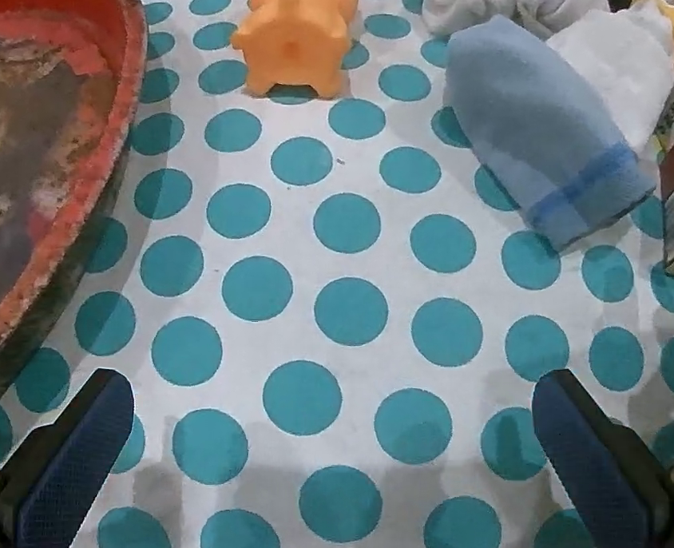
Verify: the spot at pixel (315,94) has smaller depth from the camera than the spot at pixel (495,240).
Nope

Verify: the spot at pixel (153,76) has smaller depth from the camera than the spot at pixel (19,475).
Nope

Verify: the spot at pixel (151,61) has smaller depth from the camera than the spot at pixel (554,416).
Nope

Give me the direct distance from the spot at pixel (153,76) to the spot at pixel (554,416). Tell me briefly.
Around 224 mm, point to point.

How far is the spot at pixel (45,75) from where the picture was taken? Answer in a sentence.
The spot at pixel (45,75) sits about 220 mm away.

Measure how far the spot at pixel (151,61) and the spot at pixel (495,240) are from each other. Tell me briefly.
Best guess: 187 mm.

